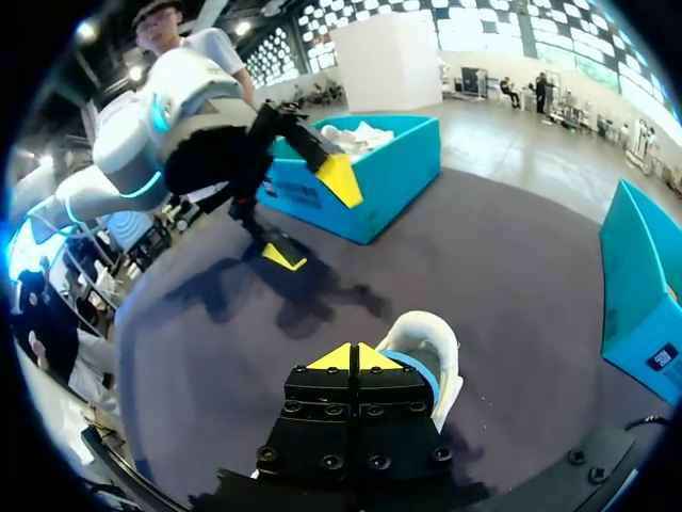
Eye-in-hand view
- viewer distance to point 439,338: 11.5 centimetres
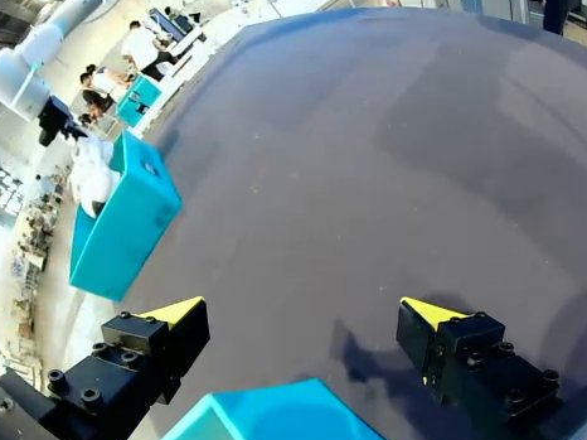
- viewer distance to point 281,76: 52.4 centimetres
